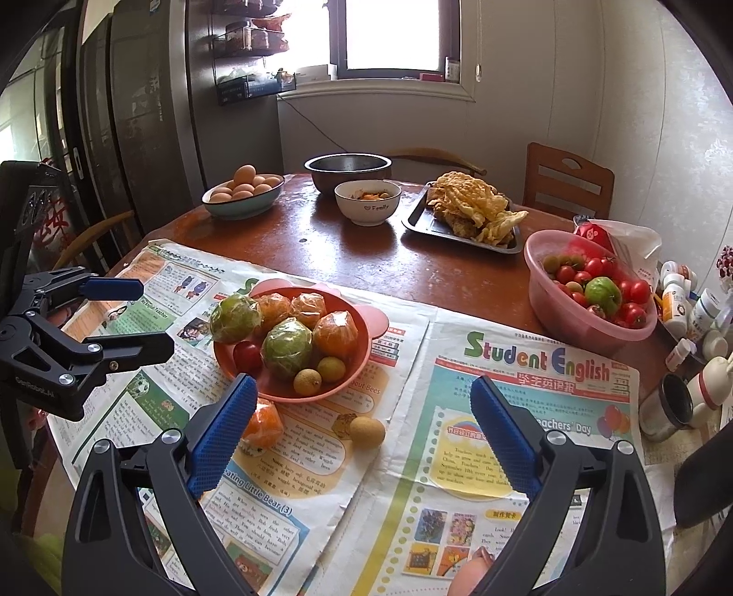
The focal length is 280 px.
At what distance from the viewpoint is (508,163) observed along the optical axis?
1030mm

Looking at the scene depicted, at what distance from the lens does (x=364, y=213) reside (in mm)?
439

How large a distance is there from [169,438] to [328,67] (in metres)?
1.422

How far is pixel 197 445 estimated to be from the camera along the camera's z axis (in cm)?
6.7

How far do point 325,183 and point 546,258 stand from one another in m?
0.432

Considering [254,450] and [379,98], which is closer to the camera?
[254,450]

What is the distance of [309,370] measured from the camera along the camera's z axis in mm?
226

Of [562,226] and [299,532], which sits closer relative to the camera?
[299,532]

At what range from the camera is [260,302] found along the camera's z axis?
0.274m

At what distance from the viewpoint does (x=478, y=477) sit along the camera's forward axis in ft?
0.572

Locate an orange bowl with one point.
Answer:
[261,382]

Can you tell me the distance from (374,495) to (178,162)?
1024 millimetres

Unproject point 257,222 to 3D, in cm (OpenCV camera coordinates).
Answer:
(-20.5, -15.6, 50.3)

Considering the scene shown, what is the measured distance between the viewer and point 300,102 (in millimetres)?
1064

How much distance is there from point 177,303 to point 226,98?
85.5 cm

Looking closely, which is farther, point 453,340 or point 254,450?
point 453,340

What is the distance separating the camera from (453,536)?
142mm

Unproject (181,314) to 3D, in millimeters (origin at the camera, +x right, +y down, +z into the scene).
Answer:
(-237, 15, 312)
